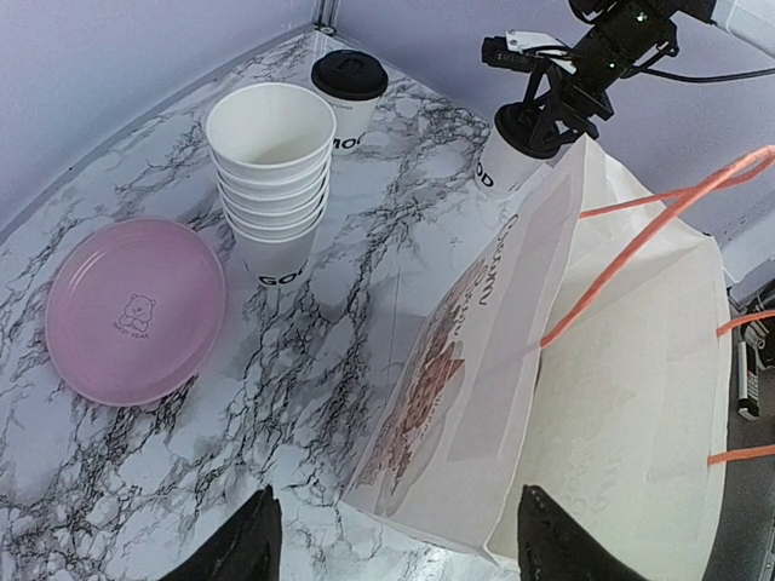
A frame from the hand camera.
On which side should I place a label so it stays clear of the white paper bag at 623,430, left or right? -> left
In a top-bottom mirrored copy of this photo, which side shows the white paper bag at 623,430, left or right? -> right
